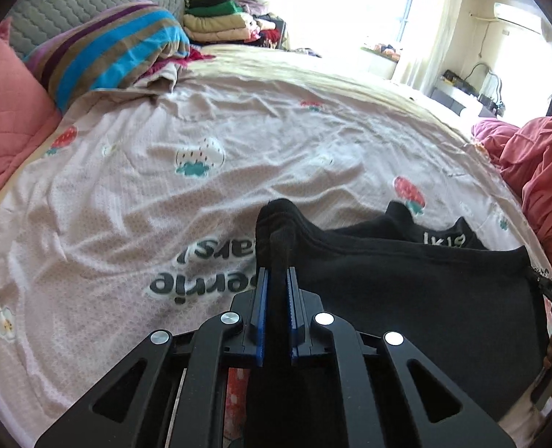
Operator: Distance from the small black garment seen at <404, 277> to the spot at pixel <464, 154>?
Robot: ~22 in
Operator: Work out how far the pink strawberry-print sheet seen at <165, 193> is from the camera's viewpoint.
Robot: ~8 in
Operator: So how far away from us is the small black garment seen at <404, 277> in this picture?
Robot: ~6 in
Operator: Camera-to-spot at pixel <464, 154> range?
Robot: ~17 in
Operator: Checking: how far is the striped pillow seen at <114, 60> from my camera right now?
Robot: ~12 in
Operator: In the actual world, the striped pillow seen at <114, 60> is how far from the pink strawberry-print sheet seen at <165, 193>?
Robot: ~17 in
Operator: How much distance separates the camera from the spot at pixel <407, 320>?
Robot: ~5 in
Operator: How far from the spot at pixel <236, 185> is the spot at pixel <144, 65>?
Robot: ~18 in
